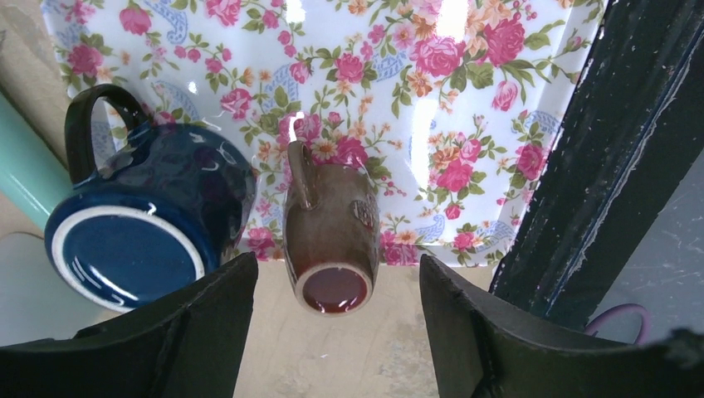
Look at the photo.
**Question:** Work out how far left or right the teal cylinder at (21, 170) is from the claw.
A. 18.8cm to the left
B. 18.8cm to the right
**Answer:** A. 18.8cm to the left

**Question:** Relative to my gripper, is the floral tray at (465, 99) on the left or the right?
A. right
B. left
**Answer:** A. right

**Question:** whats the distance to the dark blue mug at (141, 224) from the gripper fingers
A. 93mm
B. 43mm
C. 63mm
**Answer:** A. 93mm

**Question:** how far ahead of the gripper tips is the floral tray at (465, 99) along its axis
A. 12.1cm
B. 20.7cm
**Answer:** A. 12.1cm

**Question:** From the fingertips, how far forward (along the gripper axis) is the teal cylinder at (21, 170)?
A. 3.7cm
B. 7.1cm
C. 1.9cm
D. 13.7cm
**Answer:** B. 7.1cm

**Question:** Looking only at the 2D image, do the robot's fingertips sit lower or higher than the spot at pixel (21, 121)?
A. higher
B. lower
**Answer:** B. lower

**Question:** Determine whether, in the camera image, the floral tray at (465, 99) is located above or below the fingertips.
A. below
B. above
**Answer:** B. above

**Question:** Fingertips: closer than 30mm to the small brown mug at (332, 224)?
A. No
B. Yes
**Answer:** A. No

